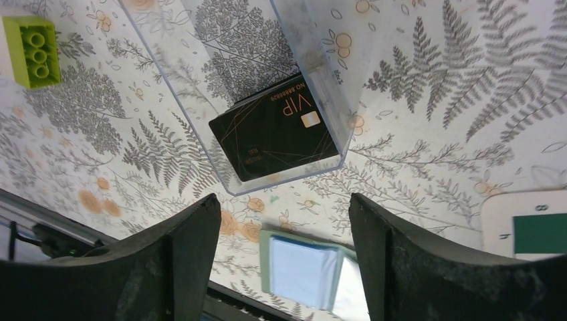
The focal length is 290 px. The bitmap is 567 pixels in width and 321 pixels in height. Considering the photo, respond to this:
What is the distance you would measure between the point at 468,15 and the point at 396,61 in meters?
0.05

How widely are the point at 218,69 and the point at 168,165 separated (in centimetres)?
13.1

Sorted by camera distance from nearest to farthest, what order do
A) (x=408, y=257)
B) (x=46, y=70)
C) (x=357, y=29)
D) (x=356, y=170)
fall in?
(x=408, y=257)
(x=357, y=29)
(x=356, y=170)
(x=46, y=70)

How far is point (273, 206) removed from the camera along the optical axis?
29.3cm

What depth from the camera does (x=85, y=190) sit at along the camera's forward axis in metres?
0.39

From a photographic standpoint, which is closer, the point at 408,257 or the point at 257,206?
the point at 408,257

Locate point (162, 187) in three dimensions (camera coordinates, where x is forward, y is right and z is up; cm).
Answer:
(33.7, -14.5, -2.8)

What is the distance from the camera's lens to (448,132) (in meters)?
0.21

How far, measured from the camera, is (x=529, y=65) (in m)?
0.17

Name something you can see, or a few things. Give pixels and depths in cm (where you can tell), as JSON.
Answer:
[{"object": "cards", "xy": [281, 137], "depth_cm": 19.8}, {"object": "clear box", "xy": [314, 60]}]

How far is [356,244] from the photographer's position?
0.448 feet

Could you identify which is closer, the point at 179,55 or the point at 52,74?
the point at 179,55

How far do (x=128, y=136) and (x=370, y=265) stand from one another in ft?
0.98

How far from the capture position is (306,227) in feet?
0.95

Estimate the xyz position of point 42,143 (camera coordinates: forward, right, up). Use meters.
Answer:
(0.379, -0.324, 0.027)

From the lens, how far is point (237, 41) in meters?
0.23

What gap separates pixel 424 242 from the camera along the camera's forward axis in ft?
0.28

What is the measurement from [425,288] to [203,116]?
242 mm
